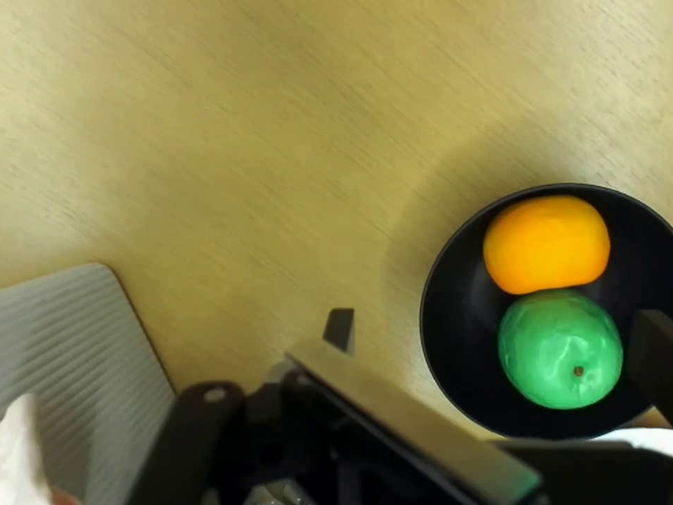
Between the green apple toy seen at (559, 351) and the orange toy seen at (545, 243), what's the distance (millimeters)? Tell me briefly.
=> Just about 68 mm.
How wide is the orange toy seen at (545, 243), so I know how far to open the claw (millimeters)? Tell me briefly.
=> Probably around 77 mm.
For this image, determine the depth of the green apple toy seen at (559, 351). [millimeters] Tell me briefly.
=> Depth: 317 mm.
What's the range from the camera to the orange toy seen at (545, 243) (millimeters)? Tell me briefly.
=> The depth is 308 mm.
